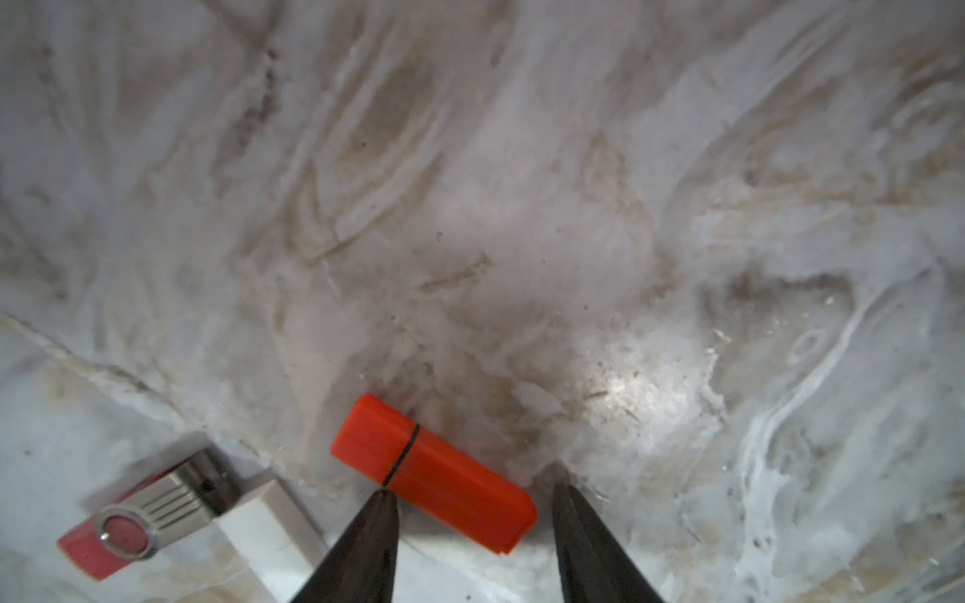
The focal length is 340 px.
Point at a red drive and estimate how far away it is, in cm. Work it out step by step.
Location: (176, 501)
Edges: (132, 490), (164, 547)
Apparent size = sqrt((164 - 132)**2 + (547 - 490)**2) = 65 px
True size ~ 1.7 cm
Depth = focal length * true size / apparent size = 340 * 1.7 / 65 = 8.9 cm
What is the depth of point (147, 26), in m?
0.072
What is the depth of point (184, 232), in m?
0.082
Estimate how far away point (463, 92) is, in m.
0.071
